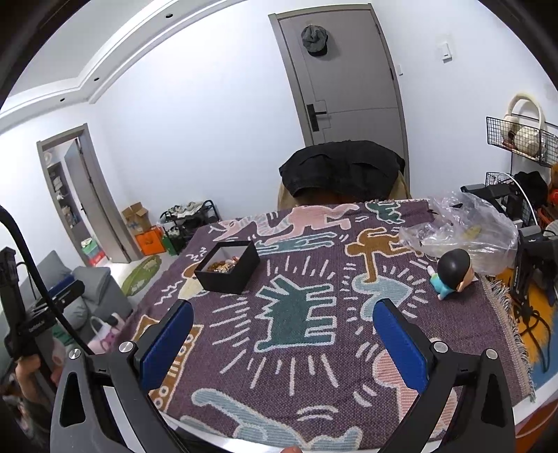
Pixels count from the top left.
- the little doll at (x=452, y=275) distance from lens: 0.24 m.
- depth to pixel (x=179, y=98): 1.54 m.
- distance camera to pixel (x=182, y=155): 1.87 m.
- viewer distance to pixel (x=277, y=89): 1.44 m.
